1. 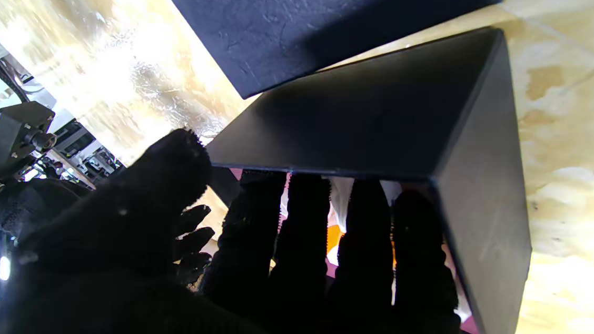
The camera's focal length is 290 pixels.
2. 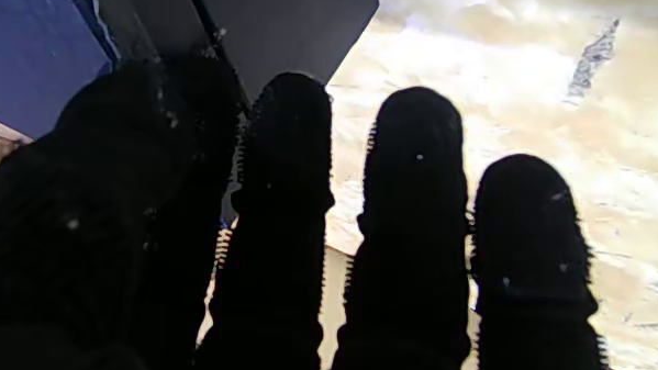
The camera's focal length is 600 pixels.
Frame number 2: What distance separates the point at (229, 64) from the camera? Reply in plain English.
Estimated at 14.0 cm.

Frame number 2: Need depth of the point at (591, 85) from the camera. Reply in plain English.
It's roughly 20.9 cm from the lens.

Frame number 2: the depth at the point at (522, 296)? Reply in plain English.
12.5 cm from the camera.

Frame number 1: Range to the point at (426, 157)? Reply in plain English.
Its depth is about 7.4 cm.

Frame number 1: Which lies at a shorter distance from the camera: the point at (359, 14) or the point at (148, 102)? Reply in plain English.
Looks like the point at (359, 14).

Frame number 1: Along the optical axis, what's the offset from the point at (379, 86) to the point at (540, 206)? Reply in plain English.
I'd say 3.3 cm.

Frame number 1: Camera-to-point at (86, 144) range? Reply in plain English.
307.7 cm.

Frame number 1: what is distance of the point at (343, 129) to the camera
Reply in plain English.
Close to 10.2 cm.

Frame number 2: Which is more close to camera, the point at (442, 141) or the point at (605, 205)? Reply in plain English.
That's the point at (442, 141).

